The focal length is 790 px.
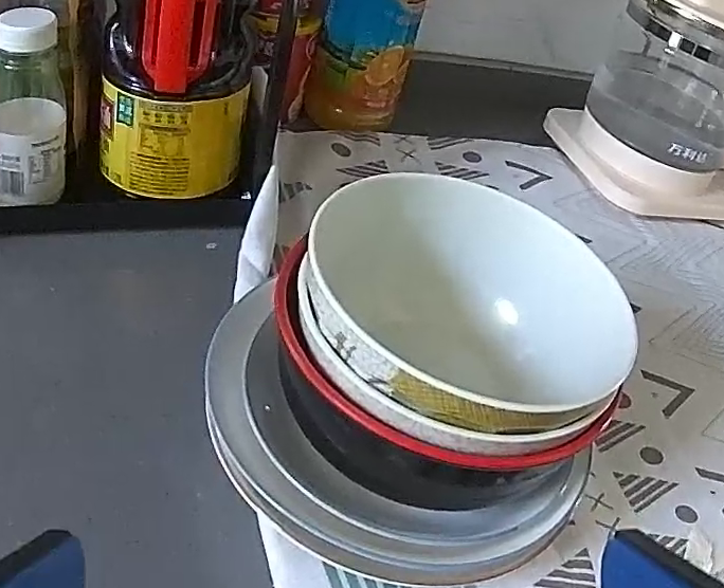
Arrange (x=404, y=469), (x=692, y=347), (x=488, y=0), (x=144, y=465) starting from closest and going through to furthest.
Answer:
1. (x=404, y=469)
2. (x=144, y=465)
3. (x=692, y=347)
4. (x=488, y=0)

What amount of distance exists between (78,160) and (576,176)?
0.452 meters

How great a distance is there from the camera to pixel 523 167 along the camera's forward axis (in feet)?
2.355

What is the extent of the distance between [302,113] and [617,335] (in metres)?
0.425

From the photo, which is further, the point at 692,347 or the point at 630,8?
the point at 630,8

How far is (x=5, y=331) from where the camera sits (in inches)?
17.43

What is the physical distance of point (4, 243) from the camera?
49.8cm

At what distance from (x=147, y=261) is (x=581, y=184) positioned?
16.44 inches

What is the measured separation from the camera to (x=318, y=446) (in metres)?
0.357

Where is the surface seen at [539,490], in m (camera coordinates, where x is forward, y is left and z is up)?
(0.374, -0.088, -0.096)

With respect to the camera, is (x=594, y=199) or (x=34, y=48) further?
(x=594, y=199)

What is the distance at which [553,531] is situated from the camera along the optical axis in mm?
369

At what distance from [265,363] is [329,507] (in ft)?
0.281

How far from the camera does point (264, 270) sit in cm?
49.6

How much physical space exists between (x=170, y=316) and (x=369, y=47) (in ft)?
0.979

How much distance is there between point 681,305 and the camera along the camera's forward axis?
24.32 inches

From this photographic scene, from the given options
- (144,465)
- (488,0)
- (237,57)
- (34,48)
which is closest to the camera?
(144,465)

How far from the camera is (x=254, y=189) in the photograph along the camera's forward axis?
54.0 centimetres

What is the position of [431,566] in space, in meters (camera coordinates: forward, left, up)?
(0.341, -0.032, -0.123)

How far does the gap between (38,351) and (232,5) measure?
0.808ft

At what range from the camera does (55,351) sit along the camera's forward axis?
1.448ft

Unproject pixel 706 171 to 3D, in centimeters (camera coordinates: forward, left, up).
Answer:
(70.1, -32.9, 12.1)
